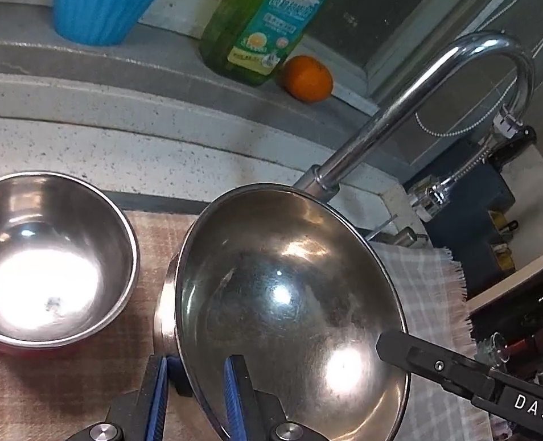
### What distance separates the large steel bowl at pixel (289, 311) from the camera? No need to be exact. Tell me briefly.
190 mm or so.

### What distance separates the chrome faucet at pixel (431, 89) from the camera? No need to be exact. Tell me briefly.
247 mm or so.

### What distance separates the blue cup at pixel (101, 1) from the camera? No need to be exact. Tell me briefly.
238 mm or so.

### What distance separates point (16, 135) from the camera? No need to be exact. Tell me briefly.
267 mm or so.

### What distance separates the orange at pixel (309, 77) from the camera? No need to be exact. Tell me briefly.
427 mm or so.

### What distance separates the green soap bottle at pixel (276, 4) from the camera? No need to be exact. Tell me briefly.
311 mm or so.

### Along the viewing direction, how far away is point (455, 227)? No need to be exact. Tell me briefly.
About 565 mm from the camera.

